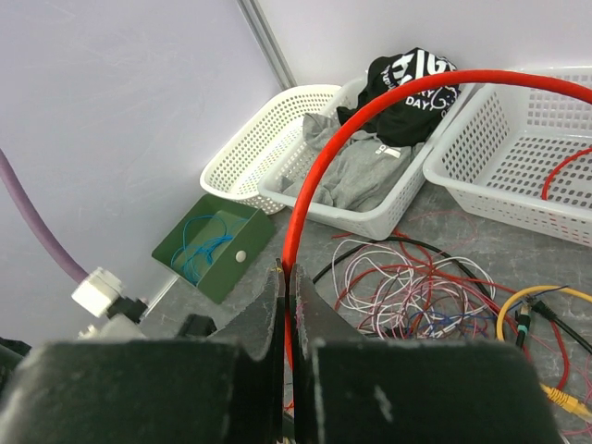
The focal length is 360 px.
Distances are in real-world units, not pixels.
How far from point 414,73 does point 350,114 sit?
152mm

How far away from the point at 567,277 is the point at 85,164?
30.16 inches

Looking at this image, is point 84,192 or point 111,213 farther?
point 111,213

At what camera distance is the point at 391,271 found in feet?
1.771

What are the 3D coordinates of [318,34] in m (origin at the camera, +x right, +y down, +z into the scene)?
(0.051, -0.394, 0.753)

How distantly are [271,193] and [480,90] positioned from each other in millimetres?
368

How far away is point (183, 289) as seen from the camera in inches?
28.45

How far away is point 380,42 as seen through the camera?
678mm

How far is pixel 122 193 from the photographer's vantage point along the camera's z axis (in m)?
0.715

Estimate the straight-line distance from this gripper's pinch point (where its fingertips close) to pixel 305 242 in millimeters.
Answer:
511

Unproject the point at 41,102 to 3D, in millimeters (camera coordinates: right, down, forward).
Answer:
(-416, -198, 587)

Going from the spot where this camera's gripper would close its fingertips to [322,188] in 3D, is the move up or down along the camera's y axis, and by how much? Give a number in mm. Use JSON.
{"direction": "up", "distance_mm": 80}

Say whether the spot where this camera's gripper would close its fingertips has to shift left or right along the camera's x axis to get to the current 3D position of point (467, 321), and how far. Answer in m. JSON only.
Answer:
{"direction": "right", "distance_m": 0.217}

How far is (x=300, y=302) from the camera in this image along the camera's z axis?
0.101 meters

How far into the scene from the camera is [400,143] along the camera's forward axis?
585 millimetres

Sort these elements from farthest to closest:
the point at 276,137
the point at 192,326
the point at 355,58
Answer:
the point at 276,137 > the point at 355,58 > the point at 192,326

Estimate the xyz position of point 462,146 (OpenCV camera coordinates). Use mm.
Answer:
(253, -114, 540)

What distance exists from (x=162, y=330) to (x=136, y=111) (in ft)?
1.383

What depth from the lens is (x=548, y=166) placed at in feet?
1.751

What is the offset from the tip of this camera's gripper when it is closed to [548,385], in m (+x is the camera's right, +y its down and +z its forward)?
(0.269, 0.150, 0.227)

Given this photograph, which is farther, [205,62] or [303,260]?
[205,62]

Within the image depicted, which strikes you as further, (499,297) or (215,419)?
(499,297)

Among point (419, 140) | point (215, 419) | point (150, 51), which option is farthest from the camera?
point (150, 51)

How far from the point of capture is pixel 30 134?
23.14 inches

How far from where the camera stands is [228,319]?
2.041 feet

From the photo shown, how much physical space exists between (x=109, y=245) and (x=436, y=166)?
0.621 meters

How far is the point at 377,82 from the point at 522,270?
1.238 feet
